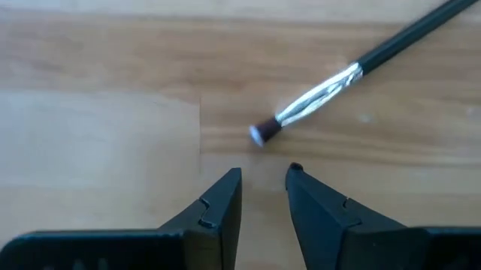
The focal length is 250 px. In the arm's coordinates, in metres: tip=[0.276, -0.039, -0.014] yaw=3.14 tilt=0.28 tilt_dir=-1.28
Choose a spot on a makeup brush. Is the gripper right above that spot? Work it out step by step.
Makeup brush: at (353, 71)
Where the gripper would land: (268, 176)
Offset right in the image ≈ 0.036 m
Offset up in the image ≈ 0.046 m
Image right, in the arm's axes = (cos(yaw), sin(yaw)) = (cos(3.14), sin(3.14)) = (-1.000, 0.002)
Image up, in the arm's axes = (-sin(yaw), cos(yaw)) = (-0.002, -1.000)
Move = offset right · image right + offset up · image up = 0.036 · (-1.000, 0.002) + 0.046 · (-0.002, -1.000) = (-0.036, -0.046) m
Target = tip + move = (0.276, -0.039) + (-0.036, -0.046) = (0.240, -0.085) m
Length of the move = √((-0.036)² + (-0.046)²) = 0.058 m
Lined up (within 0.02 m)? 0.058 ≥ 0.02, so no
